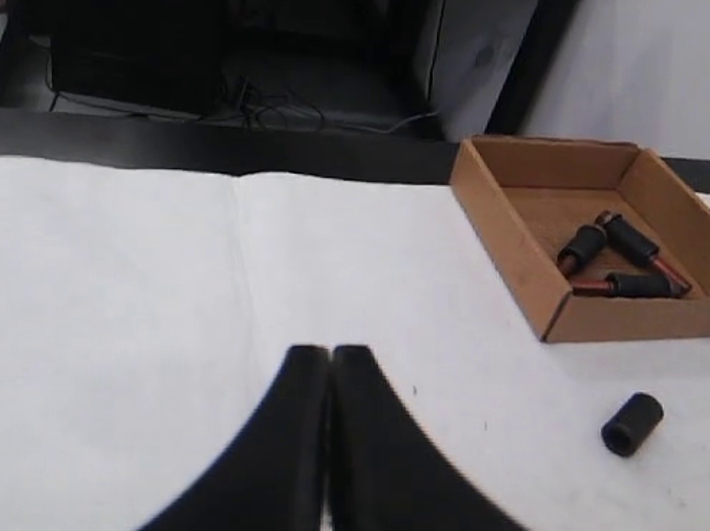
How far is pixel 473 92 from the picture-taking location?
1.759m

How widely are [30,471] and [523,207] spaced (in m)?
0.363

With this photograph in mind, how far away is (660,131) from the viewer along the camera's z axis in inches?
47.16

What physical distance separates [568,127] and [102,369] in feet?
4.172

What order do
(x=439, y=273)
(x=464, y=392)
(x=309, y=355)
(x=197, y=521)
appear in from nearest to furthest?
(x=197, y=521), (x=309, y=355), (x=464, y=392), (x=439, y=273)

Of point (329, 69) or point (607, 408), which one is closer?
point (607, 408)

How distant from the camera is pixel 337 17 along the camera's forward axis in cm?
241.6

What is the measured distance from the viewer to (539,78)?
1.497m

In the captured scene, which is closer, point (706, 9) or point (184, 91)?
point (706, 9)

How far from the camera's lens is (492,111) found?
65.37 inches

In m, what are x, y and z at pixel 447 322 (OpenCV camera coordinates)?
(0.053, 0.032, 0.413)

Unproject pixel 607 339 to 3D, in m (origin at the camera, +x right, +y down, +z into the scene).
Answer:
(0.147, 0.043, 0.431)

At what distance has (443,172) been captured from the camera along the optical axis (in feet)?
1.747

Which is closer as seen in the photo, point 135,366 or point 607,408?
point 135,366

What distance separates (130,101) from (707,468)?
5.652ft

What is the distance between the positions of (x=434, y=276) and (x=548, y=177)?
0.509ft

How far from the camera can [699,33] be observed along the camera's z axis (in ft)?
3.657

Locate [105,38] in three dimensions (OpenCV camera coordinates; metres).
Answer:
(-0.622, -0.568, 1.713)

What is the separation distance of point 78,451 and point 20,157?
8.42 inches

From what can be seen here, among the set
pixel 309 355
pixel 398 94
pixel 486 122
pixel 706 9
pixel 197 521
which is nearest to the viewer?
pixel 197 521

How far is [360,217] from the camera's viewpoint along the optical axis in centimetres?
46.7

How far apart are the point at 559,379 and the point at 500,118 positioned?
125.2cm

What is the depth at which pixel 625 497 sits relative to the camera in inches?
13.87
